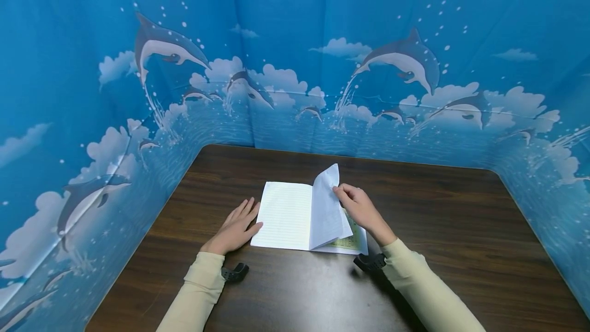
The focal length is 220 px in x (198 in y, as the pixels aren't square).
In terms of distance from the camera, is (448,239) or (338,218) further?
(448,239)

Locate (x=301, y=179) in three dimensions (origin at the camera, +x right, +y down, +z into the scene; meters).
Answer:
(0.000, 0.047, 0.665)

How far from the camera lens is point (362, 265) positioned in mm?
438

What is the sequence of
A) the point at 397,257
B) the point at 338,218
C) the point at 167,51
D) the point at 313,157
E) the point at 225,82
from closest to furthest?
the point at 397,257
the point at 338,218
the point at 167,51
the point at 225,82
the point at 313,157

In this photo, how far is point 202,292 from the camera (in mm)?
411

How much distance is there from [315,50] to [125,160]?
18.64 inches

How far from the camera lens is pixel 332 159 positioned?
74.8 centimetres

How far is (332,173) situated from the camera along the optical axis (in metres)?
0.551

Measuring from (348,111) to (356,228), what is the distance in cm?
35.9

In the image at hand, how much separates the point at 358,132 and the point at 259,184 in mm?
349

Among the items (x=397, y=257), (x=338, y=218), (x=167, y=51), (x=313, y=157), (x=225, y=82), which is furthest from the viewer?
(x=313, y=157)

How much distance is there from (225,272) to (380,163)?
58.7cm

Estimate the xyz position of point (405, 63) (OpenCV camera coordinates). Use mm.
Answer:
(231, -253, 488)

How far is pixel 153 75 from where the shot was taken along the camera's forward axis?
506 millimetres

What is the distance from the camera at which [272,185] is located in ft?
2.120

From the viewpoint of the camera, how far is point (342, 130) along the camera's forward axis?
67.8cm

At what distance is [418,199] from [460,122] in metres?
0.256

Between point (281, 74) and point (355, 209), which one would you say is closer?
point (355, 209)

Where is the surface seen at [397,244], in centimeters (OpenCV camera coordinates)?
(18.0, 16.6, 41.0)

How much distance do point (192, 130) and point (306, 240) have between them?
0.511m

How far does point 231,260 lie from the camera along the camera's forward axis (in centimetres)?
51.5

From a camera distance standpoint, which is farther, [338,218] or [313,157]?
[313,157]

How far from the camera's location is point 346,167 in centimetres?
72.5
